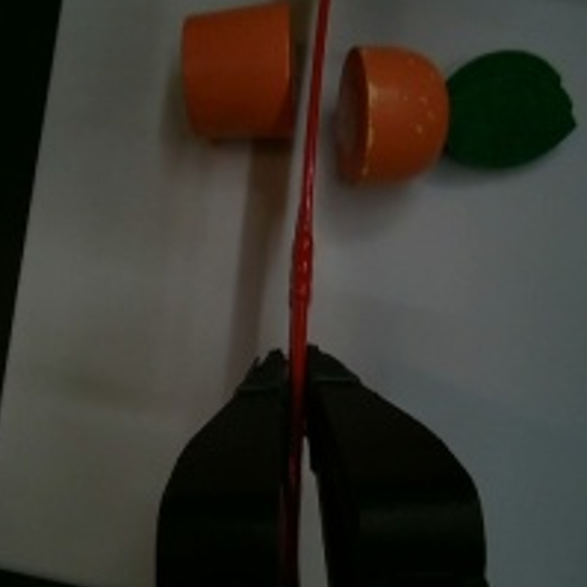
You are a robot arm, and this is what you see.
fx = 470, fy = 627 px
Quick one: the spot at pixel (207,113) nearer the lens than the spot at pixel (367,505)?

no

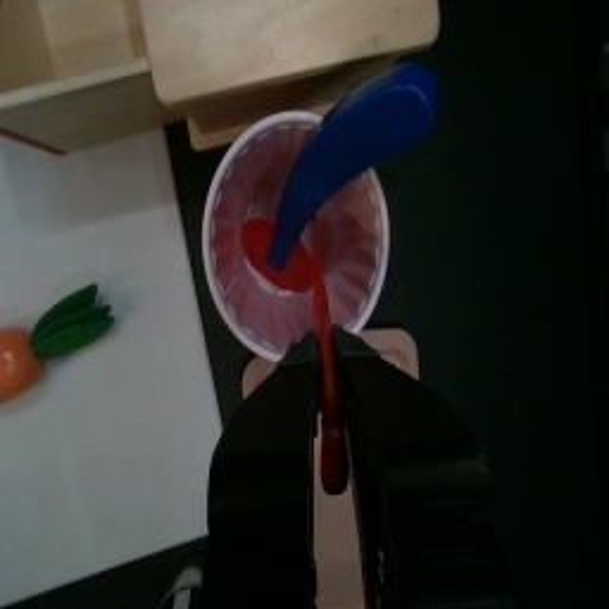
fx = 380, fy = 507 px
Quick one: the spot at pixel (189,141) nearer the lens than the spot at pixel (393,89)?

no

